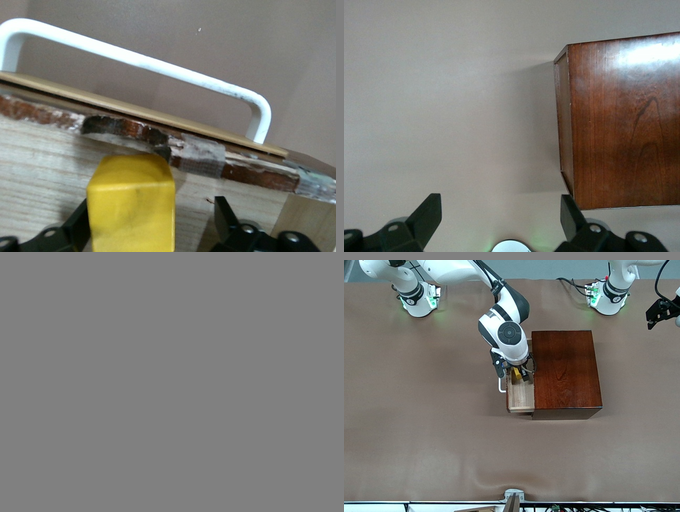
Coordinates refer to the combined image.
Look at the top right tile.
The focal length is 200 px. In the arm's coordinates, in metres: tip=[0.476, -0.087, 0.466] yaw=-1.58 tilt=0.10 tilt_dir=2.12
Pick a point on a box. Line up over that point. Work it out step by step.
Box: pixel (622, 120)
Going straight down, the gripper lands at: (522, 127)
Offset right in the picture ≈ 0.204 m
Offset up in the picture ≈ 0.041 m
Picture right, in the arm's axes = (cos(yaw), sin(yaw)) = (cos(-1.58), sin(-1.58)) = (-0.009, -1.000)
Picture up, in the arm's axes = (-sin(yaw), cos(yaw)) = (1.000, -0.009)
Move = offset right × picture right + offset up × picture up = 0.204 × (-0.009, -1.000) + 0.041 × (1.000, -0.009) = (0.039, -0.204) m
Target = tip + move = (0.476, -0.087) + (0.039, -0.204) = (0.515, -0.291) m
Distance to move = √(0.039² + (-0.204)²) = 0.208 m
Lined up to begin with (within 0.02 m)? 0.208 ≥ 0.02, so no
